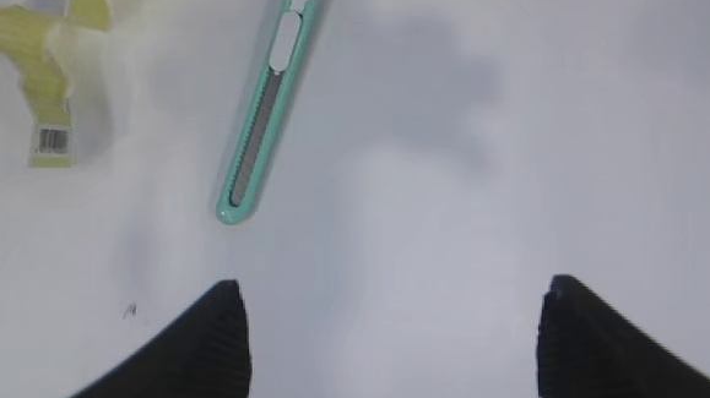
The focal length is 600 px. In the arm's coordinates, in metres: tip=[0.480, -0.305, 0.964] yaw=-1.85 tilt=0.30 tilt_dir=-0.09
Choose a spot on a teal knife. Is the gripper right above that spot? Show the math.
Teal knife: at (271, 96)
Where the gripper would land: (403, 175)
Gap right in the picture ~ -0.062 m
Gap up in the picture ~ 0.037 m
Picture right, in the arm's axes = (cos(yaw), sin(yaw)) = (cos(-1.85), sin(-1.85)) = (-0.276, -0.961)
Picture up, in the arm's axes = (-sin(yaw), cos(yaw)) = (0.961, -0.276)
Move = gap right * picture right + gap up * picture up = -0.062 * (-0.276, -0.961) + 0.037 * (0.961, -0.276) = (0.053, 0.049) m
New position = tip + move = (0.480, -0.305) + (0.053, 0.049) = (0.533, -0.256) m
Distance to move = sqrt(0.053**2 + 0.049**2) = 0.072 m
Lined up (within 0.02 m)? 0.072 >= 0.02, so no
